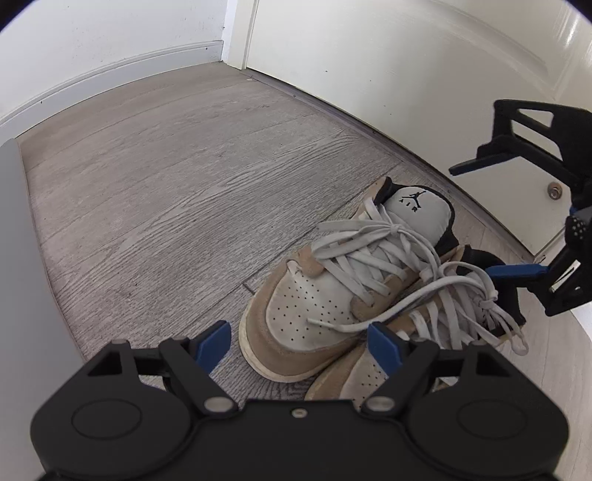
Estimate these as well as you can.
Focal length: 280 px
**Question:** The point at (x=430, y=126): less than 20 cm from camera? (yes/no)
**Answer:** No.

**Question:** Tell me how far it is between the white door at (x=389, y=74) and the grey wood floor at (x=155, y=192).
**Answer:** Approx. 42.9 cm.

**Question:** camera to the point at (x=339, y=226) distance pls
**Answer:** Approx. 22.2 cm.

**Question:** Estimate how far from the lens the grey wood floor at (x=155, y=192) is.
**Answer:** Approx. 29.2 cm.

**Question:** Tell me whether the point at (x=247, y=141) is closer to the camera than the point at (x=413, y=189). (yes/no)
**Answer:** No.

